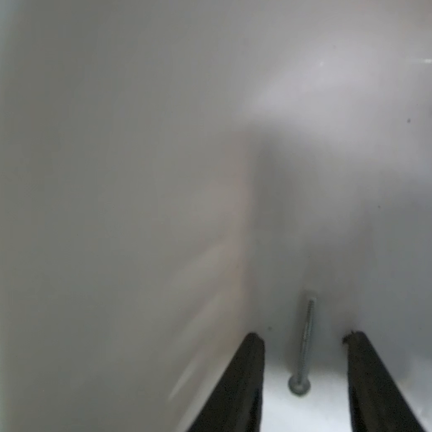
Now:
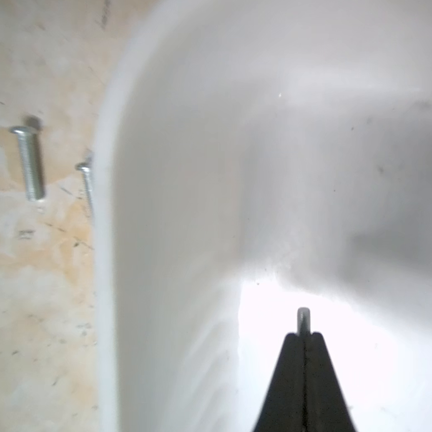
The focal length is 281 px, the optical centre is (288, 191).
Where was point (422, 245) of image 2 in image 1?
out of view
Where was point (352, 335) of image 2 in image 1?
hidden
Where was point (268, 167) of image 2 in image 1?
[288, 172]
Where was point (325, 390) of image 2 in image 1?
on the gripper
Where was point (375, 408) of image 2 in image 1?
out of view
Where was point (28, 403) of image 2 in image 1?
out of view
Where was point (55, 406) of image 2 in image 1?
out of view
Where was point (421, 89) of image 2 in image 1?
out of view
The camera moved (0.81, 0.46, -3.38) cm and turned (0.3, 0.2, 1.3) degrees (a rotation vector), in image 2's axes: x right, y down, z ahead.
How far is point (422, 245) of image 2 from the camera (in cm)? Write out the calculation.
Same point in image 1: out of view, so can't triangulate
Depth by eye ≈ 11.9 cm
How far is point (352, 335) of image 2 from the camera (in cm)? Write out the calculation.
Same point in image 1: hidden, so can't triangulate
Depth by eye ≈ 12.7 cm
